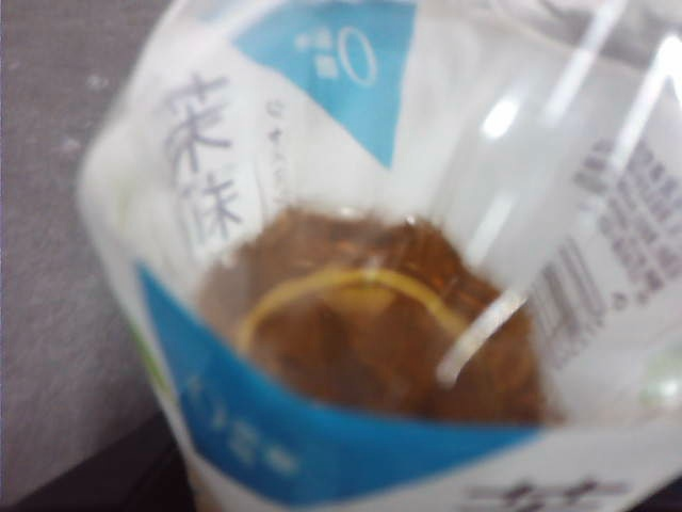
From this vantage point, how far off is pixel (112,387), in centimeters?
20.2 cm

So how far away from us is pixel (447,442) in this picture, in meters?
0.111 m

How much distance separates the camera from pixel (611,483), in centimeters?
7.0 cm

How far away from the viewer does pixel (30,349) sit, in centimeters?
20.7 cm

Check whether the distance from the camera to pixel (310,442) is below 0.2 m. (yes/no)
yes

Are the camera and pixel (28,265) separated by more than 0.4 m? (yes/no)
no

